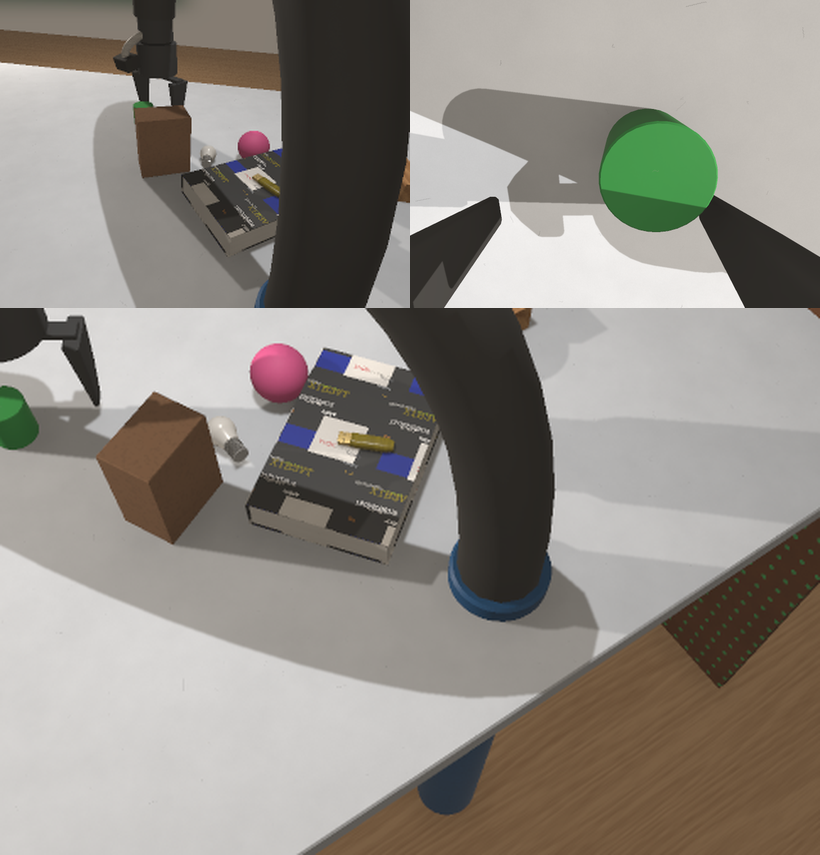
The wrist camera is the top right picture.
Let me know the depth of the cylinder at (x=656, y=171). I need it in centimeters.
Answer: Roughly 8.7 cm
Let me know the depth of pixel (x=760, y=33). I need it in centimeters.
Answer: Roughly 11.3 cm
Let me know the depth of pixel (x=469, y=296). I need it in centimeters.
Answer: Roughly 15.8 cm
